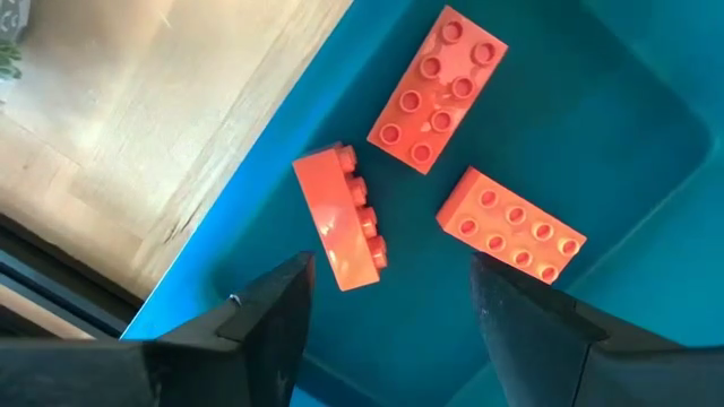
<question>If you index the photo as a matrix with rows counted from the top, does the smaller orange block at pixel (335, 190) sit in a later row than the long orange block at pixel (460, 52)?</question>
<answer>Yes.</answer>
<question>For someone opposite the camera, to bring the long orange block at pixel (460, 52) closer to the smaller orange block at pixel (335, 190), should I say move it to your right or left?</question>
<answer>Right.</answer>
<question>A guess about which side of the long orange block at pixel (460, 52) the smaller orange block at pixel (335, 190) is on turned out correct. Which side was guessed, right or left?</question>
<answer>Left.</answer>
